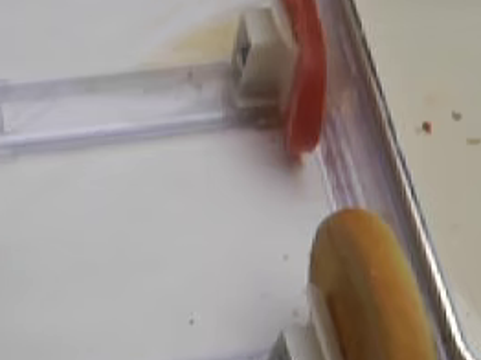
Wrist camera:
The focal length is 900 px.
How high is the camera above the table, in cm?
The camera is at 32.8 centimeters.
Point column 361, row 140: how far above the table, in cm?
Its height is 0.0 centimeters.
